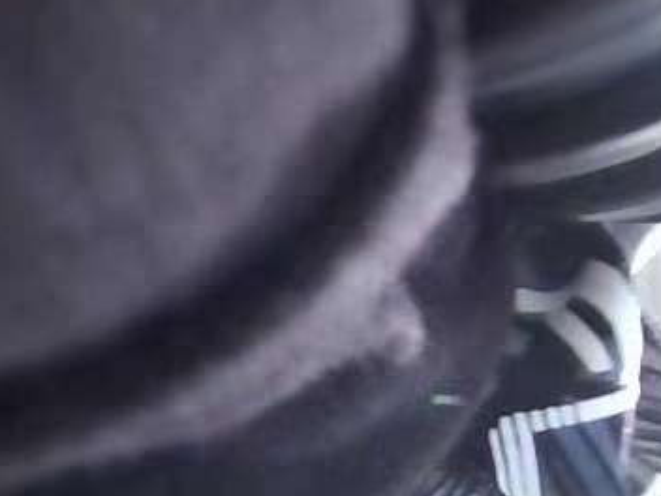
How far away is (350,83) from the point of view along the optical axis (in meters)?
0.051

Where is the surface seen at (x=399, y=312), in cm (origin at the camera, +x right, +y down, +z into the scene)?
(0.7, 0.6, 5.6)

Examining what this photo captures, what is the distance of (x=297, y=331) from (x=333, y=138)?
0.017 m

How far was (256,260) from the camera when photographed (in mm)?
49

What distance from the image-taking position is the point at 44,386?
0.137ft

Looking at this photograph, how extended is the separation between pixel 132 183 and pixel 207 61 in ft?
0.035

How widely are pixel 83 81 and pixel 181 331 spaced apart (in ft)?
0.065

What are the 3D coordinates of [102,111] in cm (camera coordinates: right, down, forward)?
(-1.7, -1.0, 4.2)

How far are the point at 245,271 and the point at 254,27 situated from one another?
1.9 centimetres

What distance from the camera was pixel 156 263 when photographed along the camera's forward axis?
0.147 ft

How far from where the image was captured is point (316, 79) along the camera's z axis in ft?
0.163

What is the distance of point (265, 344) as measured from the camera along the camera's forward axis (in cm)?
4.8

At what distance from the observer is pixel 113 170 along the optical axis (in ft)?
0.140

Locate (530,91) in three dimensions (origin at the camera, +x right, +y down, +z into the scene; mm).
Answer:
(19, -15, 61)

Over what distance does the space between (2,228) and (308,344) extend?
26mm

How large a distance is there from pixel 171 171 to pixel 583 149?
45 millimetres

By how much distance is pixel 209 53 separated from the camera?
0.045 m

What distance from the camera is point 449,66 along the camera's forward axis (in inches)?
2.28
